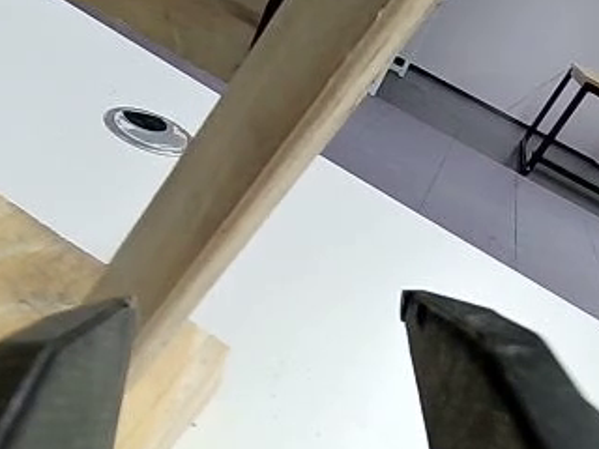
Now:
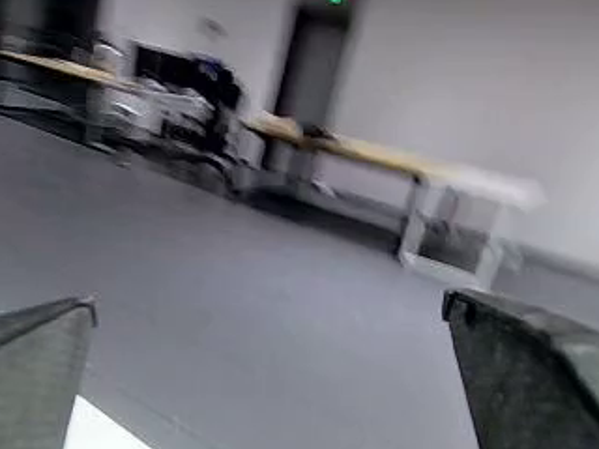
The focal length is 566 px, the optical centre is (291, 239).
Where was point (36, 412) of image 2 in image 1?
on the gripper
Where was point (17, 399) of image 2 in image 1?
on the gripper
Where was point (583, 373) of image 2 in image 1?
on the gripper
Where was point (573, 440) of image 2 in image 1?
on the gripper
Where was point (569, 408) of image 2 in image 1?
on the gripper
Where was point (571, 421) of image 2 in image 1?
on the gripper
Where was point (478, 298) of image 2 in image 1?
on the gripper
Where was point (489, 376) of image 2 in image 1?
on the gripper
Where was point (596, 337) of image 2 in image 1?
on the gripper
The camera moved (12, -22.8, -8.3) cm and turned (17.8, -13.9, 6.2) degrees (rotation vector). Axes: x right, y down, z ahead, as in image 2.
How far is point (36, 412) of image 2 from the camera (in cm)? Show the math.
Same point in image 1: it moves with the camera, so can't triangulate
Depth ≈ 8.1 cm
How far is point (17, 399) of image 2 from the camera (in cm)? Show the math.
Same point in image 1: it moves with the camera, so can't triangulate
Depth ≈ 7.5 cm
